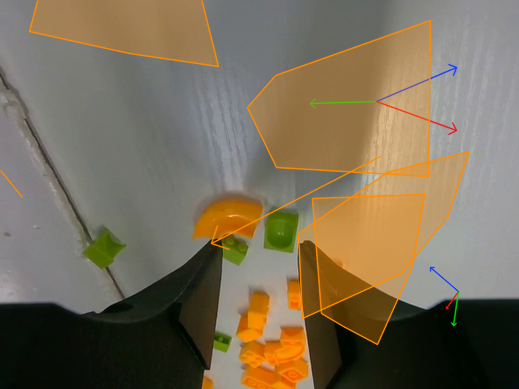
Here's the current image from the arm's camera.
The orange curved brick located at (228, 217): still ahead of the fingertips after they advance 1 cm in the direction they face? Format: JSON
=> {"value": true}
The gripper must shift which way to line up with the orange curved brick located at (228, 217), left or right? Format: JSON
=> {"value": "left"}
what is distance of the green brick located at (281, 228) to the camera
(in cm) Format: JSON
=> {"value_cm": 16.4}
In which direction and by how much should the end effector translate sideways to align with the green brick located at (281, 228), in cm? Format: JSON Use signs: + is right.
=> {"right_cm": 1.1}
